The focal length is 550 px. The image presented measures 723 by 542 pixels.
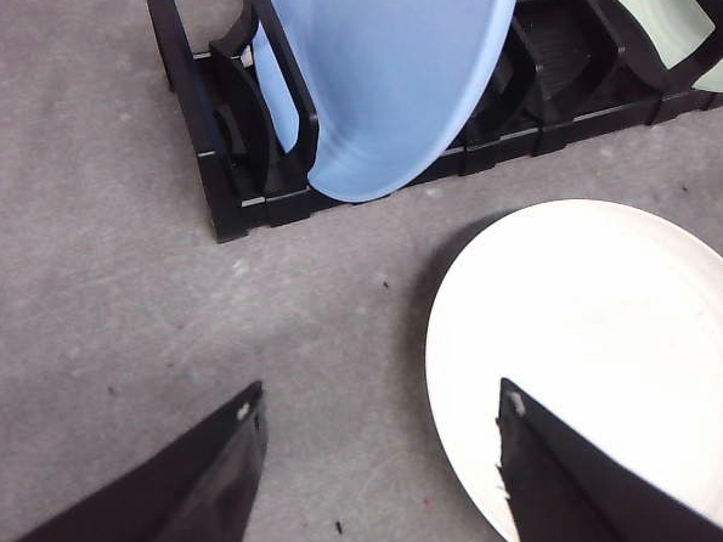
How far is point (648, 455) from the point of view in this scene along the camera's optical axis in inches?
11.33

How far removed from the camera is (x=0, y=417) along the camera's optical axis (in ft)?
0.865

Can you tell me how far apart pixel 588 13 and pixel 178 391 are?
0.991 ft

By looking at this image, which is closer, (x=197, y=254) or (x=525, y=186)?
(x=197, y=254)

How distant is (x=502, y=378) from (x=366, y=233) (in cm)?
11.3

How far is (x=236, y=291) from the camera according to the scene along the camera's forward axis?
302mm

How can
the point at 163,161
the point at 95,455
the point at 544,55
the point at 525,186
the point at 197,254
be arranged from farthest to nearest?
1. the point at 544,55
2. the point at 525,186
3. the point at 163,161
4. the point at 197,254
5. the point at 95,455

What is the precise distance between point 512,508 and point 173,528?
6.8 centimetres

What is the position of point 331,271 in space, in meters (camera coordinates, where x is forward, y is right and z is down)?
(0.313, -0.017, 0.000)

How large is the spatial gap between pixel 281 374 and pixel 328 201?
103mm

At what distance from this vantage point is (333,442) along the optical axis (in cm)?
27.7

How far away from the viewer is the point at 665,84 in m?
0.364

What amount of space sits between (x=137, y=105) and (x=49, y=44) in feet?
0.237

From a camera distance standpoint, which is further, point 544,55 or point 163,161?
point 544,55

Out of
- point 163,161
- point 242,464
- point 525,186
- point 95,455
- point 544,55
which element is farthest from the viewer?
point 544,55

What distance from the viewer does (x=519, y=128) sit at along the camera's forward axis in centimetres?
33.8

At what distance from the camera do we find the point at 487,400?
0.289m

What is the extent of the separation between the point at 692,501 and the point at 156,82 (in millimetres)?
386

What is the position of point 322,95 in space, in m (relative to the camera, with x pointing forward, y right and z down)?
(0.321, -0.022, -0.102)

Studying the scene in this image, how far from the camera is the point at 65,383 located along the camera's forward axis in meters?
0.273

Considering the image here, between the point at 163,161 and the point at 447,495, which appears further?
the point at 163,161

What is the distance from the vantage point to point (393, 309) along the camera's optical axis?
309 millimetres

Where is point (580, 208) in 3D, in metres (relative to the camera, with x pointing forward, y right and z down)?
(0.325, 0.130, -0.037)
